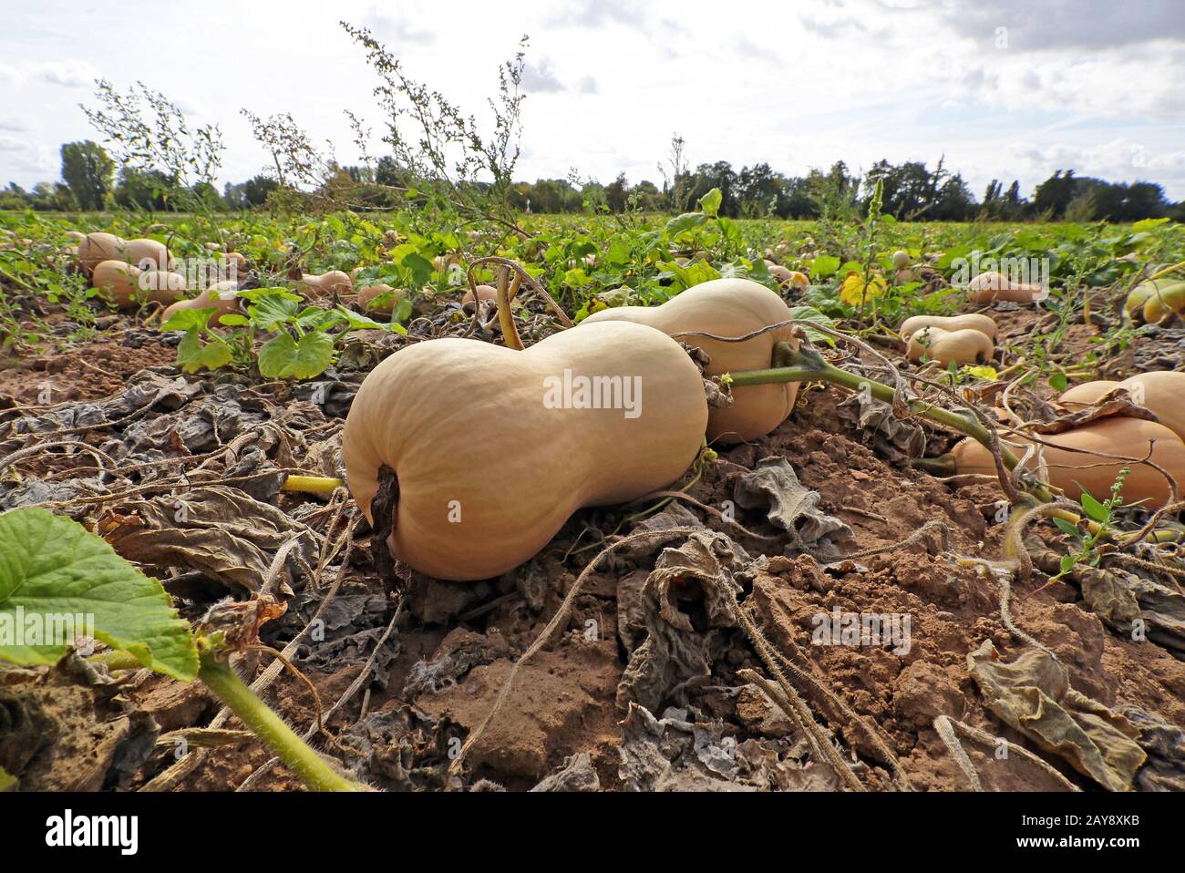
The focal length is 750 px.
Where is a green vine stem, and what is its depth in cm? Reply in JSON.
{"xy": [880, 390], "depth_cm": 58.0}
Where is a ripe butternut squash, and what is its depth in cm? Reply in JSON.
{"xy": [522, 434], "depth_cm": 40.6}
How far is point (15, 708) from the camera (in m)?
0.30
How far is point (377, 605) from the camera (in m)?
0.42
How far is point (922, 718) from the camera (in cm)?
35.2
